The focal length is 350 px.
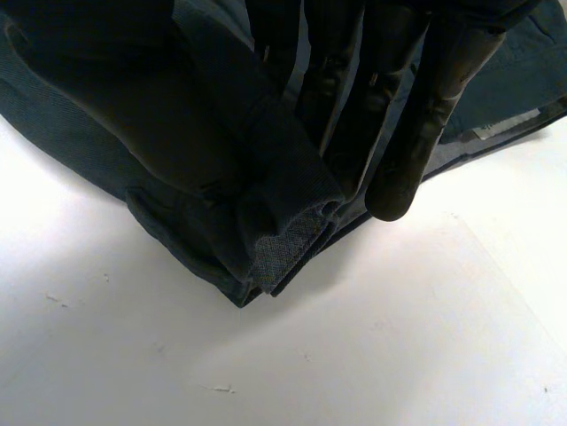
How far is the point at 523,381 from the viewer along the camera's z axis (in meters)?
0.168

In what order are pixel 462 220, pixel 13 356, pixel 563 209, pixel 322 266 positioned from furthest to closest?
pixel 563 209 > pixel 462 220 > pixel 322 266 > pixel 13 356

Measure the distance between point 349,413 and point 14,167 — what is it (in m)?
0.158

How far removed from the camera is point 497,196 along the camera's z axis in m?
0.235

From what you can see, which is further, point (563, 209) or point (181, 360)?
point (563, 209)

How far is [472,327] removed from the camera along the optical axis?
0.173 m

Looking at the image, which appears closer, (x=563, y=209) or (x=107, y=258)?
(x=107, y=258)

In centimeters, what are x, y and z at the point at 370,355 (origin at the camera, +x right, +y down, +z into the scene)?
(3.8, 6.1, 14.7)

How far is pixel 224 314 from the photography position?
133 millimetres

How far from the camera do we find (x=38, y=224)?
0.126 m

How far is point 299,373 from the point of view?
0.440 feet

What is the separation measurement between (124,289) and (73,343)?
0.023 metres

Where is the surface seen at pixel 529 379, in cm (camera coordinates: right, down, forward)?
(12.3, 8.3, 17.0)

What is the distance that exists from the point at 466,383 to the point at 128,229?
161mm

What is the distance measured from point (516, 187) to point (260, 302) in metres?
0.215

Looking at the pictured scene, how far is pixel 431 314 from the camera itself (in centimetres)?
16.7

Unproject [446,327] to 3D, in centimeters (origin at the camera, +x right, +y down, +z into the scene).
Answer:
(8.0, 5.6, 16.7)

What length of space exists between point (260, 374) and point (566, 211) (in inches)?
10.33

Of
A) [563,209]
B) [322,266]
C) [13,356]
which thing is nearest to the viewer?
[13,356]

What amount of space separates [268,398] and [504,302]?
0.143m

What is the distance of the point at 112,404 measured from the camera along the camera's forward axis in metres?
0.111

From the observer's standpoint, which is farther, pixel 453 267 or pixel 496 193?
pixel 496 193

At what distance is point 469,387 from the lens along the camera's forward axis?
15.6 cm
